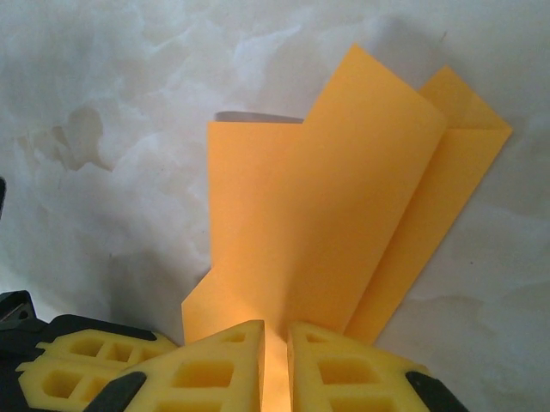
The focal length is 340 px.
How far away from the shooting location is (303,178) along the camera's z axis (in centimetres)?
9.0

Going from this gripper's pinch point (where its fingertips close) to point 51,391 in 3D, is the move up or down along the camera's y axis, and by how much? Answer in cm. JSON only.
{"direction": "down", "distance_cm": 2.2}

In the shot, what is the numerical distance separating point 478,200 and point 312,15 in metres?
0.06

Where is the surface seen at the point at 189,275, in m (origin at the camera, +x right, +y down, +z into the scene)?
(-0.032, 0.025, 0.126)

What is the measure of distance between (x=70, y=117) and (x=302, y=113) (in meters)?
0.11

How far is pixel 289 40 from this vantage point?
0.09 meters

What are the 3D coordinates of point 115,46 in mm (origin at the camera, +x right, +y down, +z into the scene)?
(-59, -60, 123)

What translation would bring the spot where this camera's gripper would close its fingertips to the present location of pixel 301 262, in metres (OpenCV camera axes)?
(0.007, -0.021, 0.000)

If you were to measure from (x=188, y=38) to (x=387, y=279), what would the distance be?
0.303 feet

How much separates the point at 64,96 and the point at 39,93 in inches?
0.86

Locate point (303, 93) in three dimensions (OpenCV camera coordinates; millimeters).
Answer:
(8, -31, 89)

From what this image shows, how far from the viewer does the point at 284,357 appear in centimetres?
10.4

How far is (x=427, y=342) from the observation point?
84 millimetres

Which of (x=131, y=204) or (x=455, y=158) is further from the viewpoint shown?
(x=131, y=204)

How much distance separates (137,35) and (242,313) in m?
0.10

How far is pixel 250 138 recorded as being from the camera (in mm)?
98

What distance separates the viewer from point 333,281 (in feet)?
0.29

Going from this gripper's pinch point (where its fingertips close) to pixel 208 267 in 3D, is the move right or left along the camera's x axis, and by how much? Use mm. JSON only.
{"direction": "left", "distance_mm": 24}

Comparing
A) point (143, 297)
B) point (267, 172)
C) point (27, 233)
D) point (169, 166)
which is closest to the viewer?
point (267, 172)

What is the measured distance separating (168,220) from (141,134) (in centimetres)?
3.3

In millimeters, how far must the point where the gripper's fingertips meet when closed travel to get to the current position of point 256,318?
15

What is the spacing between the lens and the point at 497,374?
7.7 cm

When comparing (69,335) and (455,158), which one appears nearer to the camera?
(455,158)

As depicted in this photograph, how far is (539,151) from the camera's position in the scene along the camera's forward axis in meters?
0.07

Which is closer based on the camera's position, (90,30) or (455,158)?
(455,158)

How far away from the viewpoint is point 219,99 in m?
0.10

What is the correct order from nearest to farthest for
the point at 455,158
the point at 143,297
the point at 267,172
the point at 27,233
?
1. the point at 455,158
2. the point at 267,172
3. the point at 143,297
4. the point at 27,233
